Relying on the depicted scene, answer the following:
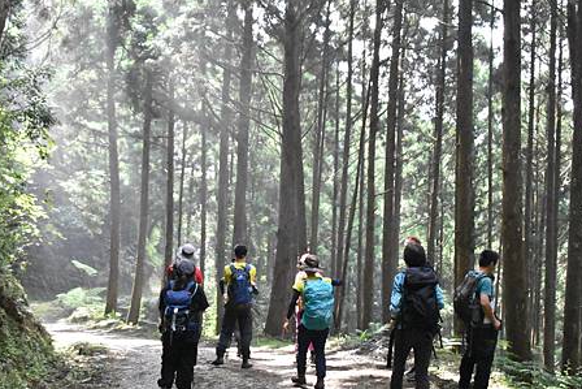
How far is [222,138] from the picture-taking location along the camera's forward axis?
24323 mm

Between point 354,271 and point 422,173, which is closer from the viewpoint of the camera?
point 422,173

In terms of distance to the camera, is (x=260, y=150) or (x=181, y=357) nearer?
(x=181, y=357)

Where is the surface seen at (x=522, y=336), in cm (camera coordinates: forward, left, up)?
(997, -368, -225)

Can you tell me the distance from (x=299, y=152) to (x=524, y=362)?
1012cm

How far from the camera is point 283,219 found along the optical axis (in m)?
17.5

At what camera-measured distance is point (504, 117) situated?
33.3ft

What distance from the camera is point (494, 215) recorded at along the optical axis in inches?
1139

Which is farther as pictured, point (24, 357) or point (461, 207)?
point (461, 207)

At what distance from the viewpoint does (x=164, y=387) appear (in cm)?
756

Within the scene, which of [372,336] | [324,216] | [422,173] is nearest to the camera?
[372,336]

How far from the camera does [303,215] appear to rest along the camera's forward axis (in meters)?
19.4

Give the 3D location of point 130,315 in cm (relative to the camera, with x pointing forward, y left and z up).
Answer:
(2484, 633, -477)

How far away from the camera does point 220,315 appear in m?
23.0

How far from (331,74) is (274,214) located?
441 inches

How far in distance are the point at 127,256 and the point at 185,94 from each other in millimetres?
24695

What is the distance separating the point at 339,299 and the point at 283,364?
929 centimetres

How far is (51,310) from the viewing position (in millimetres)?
33622

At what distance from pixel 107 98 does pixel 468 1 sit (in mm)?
18862

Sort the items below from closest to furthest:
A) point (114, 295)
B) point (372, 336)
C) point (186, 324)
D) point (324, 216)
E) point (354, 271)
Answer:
point (186, 324) → point (372, 336) → point (114, 295) → point (324, 216) → point (354, 271)

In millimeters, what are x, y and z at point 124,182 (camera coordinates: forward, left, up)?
(44951, 11836, 821)

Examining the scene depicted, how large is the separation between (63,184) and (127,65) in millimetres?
17597

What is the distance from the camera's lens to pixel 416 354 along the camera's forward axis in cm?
661
